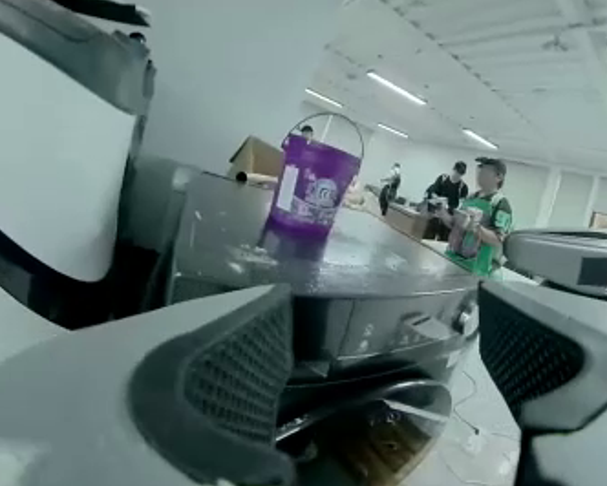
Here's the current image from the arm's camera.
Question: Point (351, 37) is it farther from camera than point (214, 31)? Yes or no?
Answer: yes

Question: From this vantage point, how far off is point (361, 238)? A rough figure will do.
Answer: around 2 ft

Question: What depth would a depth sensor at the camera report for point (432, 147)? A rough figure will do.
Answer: around 16 ft

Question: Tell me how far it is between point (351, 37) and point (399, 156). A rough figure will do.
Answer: around 9 ft

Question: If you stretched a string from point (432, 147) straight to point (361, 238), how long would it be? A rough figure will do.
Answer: around 17 ft

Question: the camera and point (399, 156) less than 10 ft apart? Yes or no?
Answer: no

